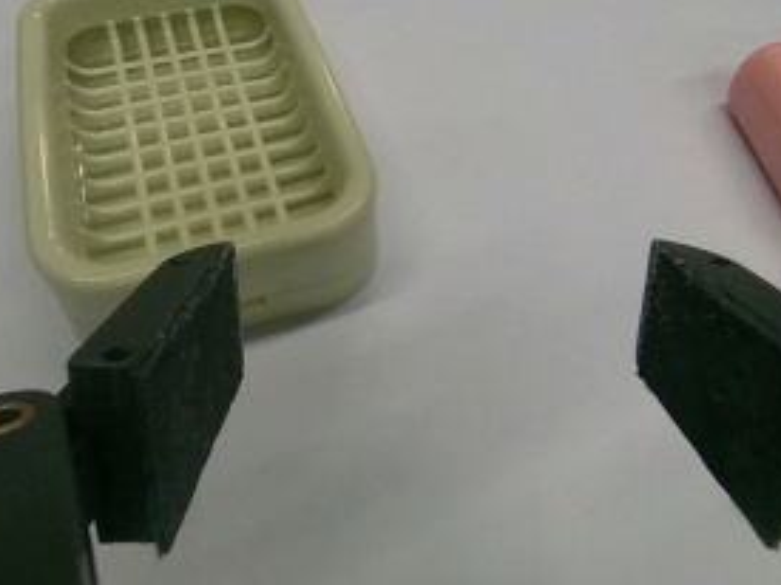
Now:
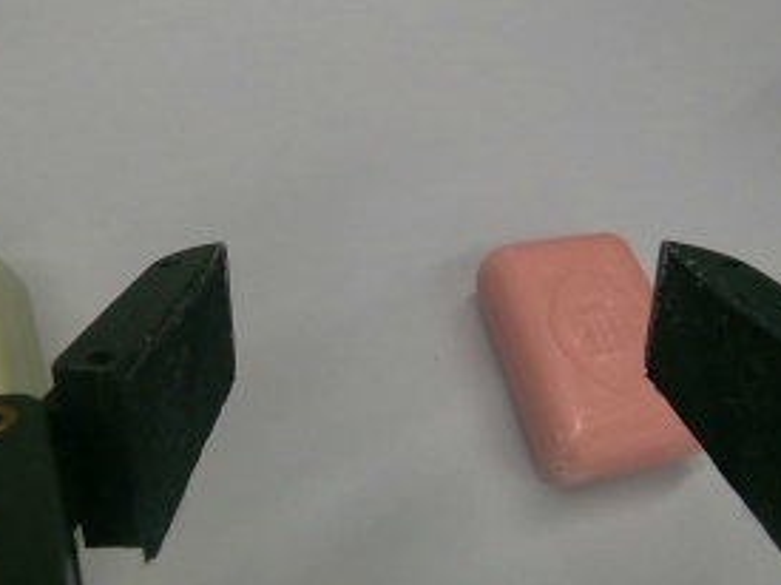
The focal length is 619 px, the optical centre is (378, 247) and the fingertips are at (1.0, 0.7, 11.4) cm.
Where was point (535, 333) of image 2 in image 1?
out of view
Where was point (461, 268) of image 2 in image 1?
[707, 82]
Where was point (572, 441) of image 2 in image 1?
out of view
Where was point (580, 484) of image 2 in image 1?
out of view
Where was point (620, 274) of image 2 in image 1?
out of view
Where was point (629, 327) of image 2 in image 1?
out of view
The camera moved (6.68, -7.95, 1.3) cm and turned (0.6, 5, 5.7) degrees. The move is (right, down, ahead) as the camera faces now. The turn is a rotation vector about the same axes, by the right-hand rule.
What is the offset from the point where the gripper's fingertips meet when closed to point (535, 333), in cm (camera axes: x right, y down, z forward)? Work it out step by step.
In image 1: out of view, so can't triangulate
Depth by eye: about 18.9 cm
Right of the camera = (x - centre x) * depth / focal length = (535 - 378) * 18.9 / 619 = 4.8 cm
Down from the camera = (y - centre y) * depth / focal length = (333 - 247) * 18.9 / 619 = 2.6 cm
Offset = (right, down, depth) - fingertips = (4.8, 2.6, 18.9) - (1.0, 0.7, 11.4) = (3.8, 1.9, 7.5) cm
Between the fingers? no
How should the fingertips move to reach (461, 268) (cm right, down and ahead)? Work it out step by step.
In image 1: (707, 82)
Lens distortion: small
With the camera's turn undone = (707, 82) rotated by (-0.6, -5, -5.7) degrees = (623, 67)
Shift in y = 67 - 268 = -201 px
Pixels from centre = 67 - 247 = -180 px
Depth = (focal length * move down - pixels from centre * move ahead) / shift = (619 * (-7.95) - (-180) * 1.3) / (-201) = (-4921.05 - (-234)) / (-201) = -4687.05 / (-201) = 23.3 cm
Right of the camera = (x - centre x) * depth / focal length = (461 - 378) * 23.3 / 619 = 3.1 cm
Down from the camera = (y - centre y) * depth / focal length = (268 - 247) * 23.3 / 619 = 0.8 cm
Offset = (right, down, depth) - fingertips = (3.1, 0.8, 23.3) - (1.0, 0.7, 11.4) = (2.1, 0.1, 11.9) cm
Between the fingers? no
